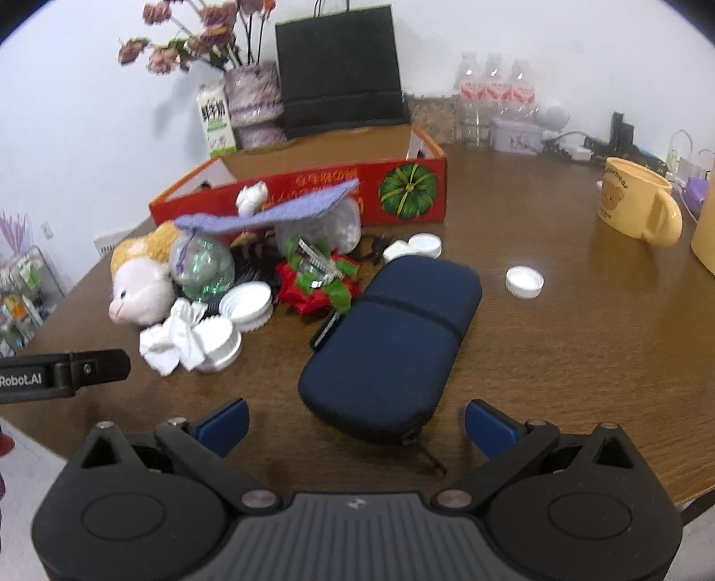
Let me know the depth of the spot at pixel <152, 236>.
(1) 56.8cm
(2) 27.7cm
2
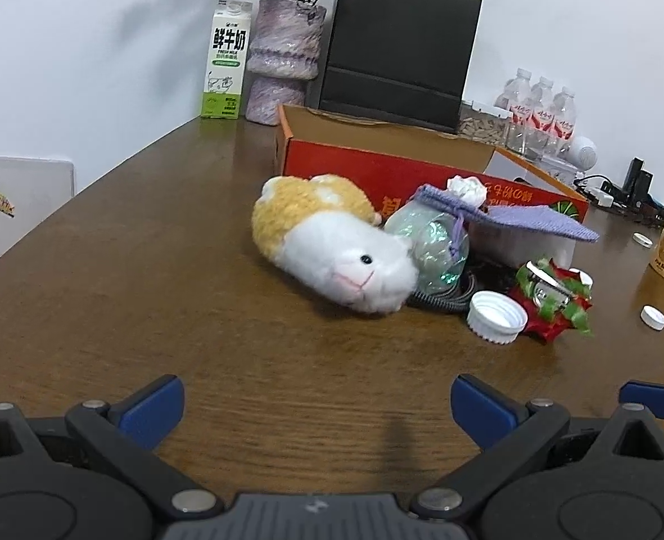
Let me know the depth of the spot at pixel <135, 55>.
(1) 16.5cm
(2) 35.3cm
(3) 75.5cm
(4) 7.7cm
3
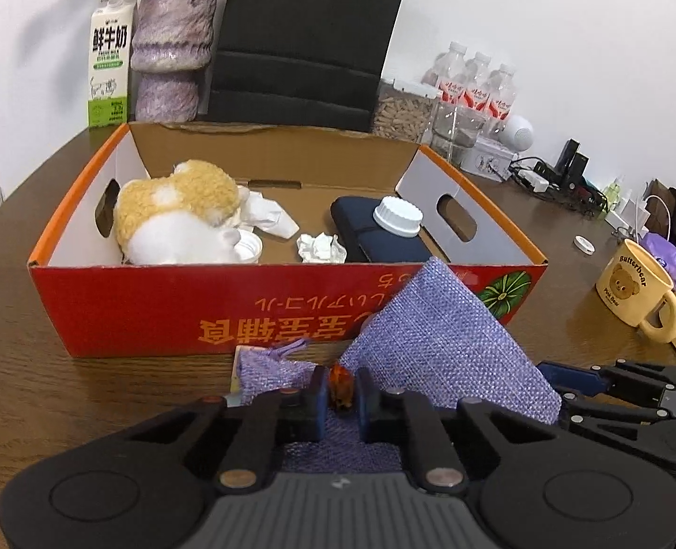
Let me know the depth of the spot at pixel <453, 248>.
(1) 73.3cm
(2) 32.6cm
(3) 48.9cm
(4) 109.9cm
2
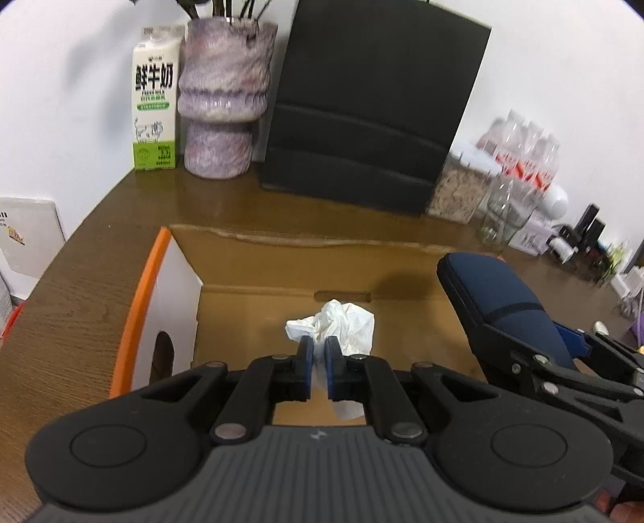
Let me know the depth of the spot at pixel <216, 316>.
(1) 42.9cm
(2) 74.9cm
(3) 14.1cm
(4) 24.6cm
4
